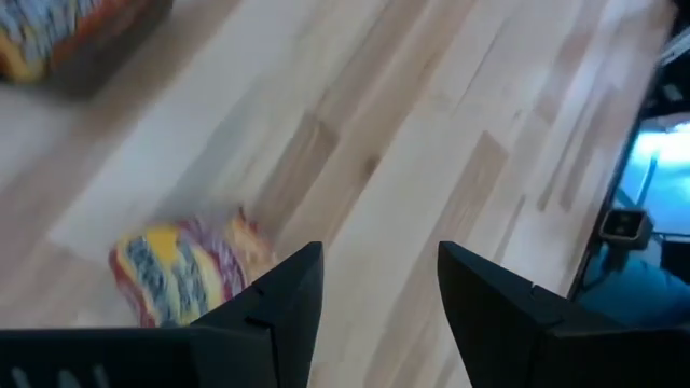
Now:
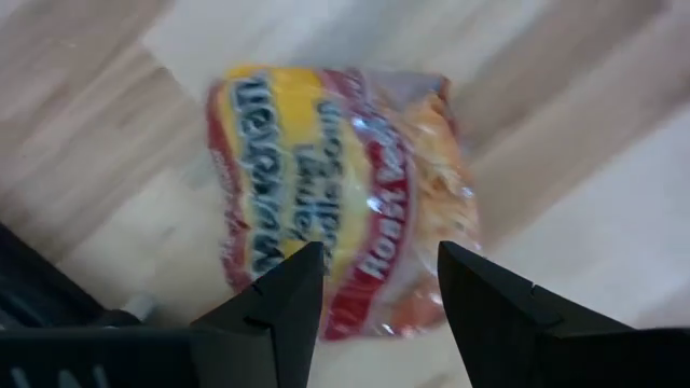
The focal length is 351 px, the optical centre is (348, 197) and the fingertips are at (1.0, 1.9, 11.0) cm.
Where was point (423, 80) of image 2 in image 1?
[229, 209]
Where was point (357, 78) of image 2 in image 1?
[194, 220]
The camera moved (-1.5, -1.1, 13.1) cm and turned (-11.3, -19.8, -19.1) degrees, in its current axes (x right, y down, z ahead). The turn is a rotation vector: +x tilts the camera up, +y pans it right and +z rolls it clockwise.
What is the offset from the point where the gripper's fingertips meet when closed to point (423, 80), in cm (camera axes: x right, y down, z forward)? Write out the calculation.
In image 1: (229, 209)
Lens distortion: small
With the camera's turn undone = (229, 209) rotated by (11.3, 19.8, 19.1) degrees = (366, 122)
Disparity in x = 366 - 423 = -57 px
Pixels from centre = 366 - 348 = 18 px
Depth = (focal length · move right - pixels from centre · move ahead) / disparity = (351 · (-1.5) - 18 · 13.1) / (-57) = (-526.5 - 235.8) / (-57) = -762.3 / (-57) = 13.4 cm
Right of the camera = (x - centre x) · depth / focal length = (423 - 348) · 13.4 / 351 = 2.9 cm
Down from the camera = (y - centre y) · depth / focal length = (80 - 197) · 13.4 / 351 = -4.5 cm
Offset = (right, down, depth) - fingertips = (2.9, -4.5, 13.4) - (1.0, 1.9, 11.0) = (1.9, -6.4, 2.4) cm
Would the fingertips close on that exact spot? no
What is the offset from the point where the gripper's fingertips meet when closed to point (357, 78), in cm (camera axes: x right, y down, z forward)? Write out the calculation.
In image 1: (194, 220)
Lens distortion: small
With the camera's turn undone = (194, 220) rotated by (11.3, 19.8, 19.1) degrees = (333, 123)
Disparity in y = 123 - 78 = 45 px
Pixels from centre = 123 - 197 = -74 px
Depth = (focal length · move down - pixels from centre · move ahead) / disparity = (351 · (-1.1) - (-74) · 13.1) / 45 = (-386.1 - (-969.4)) / 45 = 583.3 / 45 = 13.0 cm
Right of the camera = (x - centre x) · depth / focal length = (357 - 348) · 13.0 / 351 = 0.3 cm
Down from the camera = (y - centre y) · depth / focal length = (78 - 197) · 13.0 / 351 = -4.4 cm
Offset = (right, down, depth) - fingertips = (0.3, -4.4, 13.0) - (1.0, 1.9, 11.0) = (-0.7, -6.3, 2.0) cm
Would the fingertips close on that exact spot? no
